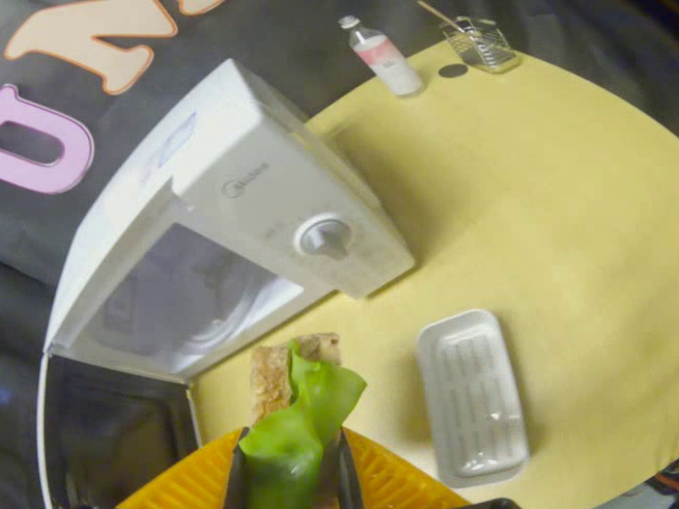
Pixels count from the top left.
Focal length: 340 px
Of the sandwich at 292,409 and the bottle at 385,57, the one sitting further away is the bottle.
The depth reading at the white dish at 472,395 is 252 mm.
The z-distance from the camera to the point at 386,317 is 356 mm.
